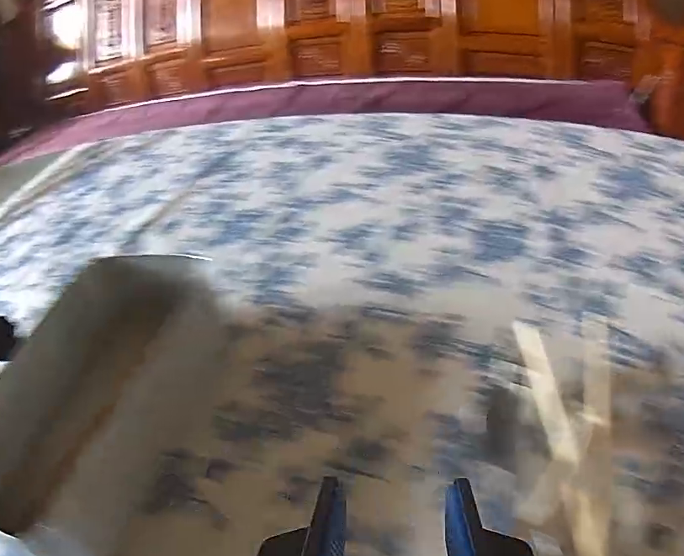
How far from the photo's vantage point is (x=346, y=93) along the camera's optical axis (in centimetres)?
111.6

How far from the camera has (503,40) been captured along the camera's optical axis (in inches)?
43.42

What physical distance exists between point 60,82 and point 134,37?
0.383 m

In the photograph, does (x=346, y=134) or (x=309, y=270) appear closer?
(x=309, y=270)

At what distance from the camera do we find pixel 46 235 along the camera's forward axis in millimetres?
553

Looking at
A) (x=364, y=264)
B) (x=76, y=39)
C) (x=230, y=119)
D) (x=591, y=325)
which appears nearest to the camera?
(x=591, y=325)

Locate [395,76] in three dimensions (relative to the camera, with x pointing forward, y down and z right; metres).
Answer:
(1.229, -0.510, 0.120)

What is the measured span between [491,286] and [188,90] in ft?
4.400

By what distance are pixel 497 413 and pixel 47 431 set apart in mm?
289

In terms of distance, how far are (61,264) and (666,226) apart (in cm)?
57.8

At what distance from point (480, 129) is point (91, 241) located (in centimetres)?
45.3

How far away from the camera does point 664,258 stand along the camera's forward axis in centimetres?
35.4

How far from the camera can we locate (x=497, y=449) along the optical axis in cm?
24.5

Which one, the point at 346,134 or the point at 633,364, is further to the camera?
the point at 346,134

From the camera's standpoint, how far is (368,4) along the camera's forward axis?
3.856 ft

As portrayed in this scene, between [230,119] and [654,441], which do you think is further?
[230,119]

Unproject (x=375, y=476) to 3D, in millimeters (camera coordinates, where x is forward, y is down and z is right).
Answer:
(245, 99, 16)

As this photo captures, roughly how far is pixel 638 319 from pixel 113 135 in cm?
129.6

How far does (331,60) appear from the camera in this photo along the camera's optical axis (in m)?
1.268

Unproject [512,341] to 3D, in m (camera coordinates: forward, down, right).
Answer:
(0.306, 0.038, 0.105)

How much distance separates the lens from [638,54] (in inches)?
38.72

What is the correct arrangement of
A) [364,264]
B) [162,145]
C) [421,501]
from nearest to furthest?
[421,501] → [364,264] → [162,145]

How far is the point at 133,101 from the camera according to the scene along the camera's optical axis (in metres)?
1.501
